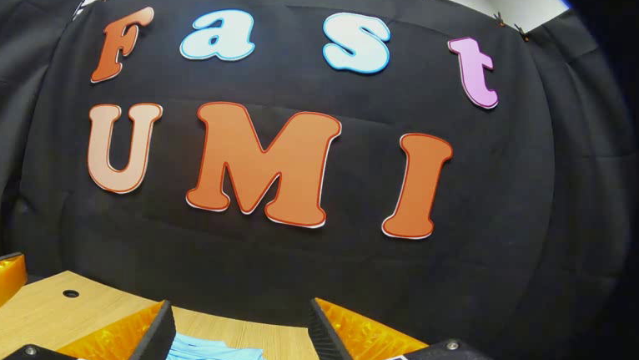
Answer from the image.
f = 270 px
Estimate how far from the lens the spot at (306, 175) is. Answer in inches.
Close to 24.9 inches.

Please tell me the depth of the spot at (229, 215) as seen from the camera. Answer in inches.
I'd say 24.2 inches.

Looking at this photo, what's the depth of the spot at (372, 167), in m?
Maybe 0.657 meters.

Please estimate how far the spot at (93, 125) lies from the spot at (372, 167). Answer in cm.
That's roughly 81.5 centimeters.

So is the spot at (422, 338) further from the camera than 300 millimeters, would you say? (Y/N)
Y

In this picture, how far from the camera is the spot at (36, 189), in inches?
About 18.4 inches from the camera.

